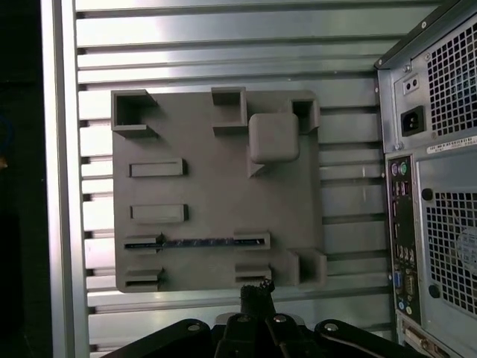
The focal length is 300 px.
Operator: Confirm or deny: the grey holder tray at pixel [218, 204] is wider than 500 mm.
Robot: no
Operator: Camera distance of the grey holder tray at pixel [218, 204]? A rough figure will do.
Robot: approximately 12 in
